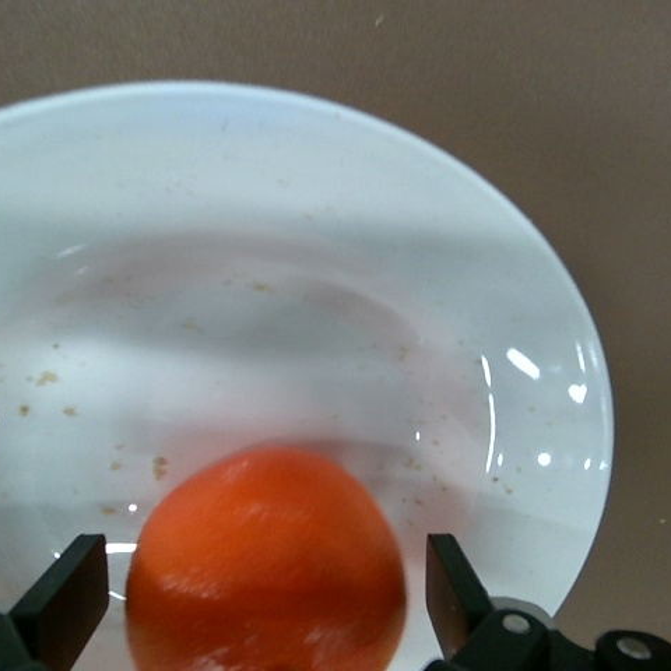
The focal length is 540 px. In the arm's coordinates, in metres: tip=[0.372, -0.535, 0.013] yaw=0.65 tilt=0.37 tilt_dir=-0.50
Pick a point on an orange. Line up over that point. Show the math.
Orange: pixel (267, 569)
Where the gripper would land: (268, 546)
Error right in the image ≈ -0.002 m
Error up in the image ≈ 0.019 m (as if seen from straight overhead; perspective puts the point's pixel below the landing spot)
Image right, in the arm's axes = (cos(yaw), sin(yaw)) = (cos(0.65), sin(0.65)) = (0.796, 0.605)
Image up, in the arm's axes = (-sin(yaw), cos(yaw)) = (-0.605, 0.796)
Move = error right × image right + error up × image up = -0.002 × (0.796, 0.605) + 0.019 × (-0.605, 0.796) = (-0.013, 0.014) m
New position = tip + move = (0.372, -0.535) + (-0.013, 0.014) = (0.359, -0.521) m
Distance to move = √((-0.013)² + 0.014²) = 0.019 m
Lined up before moving (within 0.02 m)? 0.019 < 0.02, so yes
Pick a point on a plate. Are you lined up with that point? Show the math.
Plate: pixel (119, 285)
Where the gripper would land: (268, 546)
Error right in the image ≈ -0.033 m
Error up in the image ≈ 0.080 m
Image right, in the arm's axes = (cos(yaw), sin(yaw)) = (cos(0.65), sin(0.65)) = (0.796, 0.605)
Image up, in the arm's axes = (-sin(yaw), cos(yaw)) = (-0.605, 0.796)
Move = error right × image right + error up × image up = -0.033 × (0.796, 0.605) + 0.080 × (-0.605, 0.796) = (-0.075, 0.044) m
New position = tip + move = (0.372, -0.535) + (-0.075, 0.044) = (0.297, -0.491) m
Distance to move = √((-0.075)² + 0.044²) = 0.087 m
Lined up (within 0.02 m)? 0.087 ≥ 0.02, so no
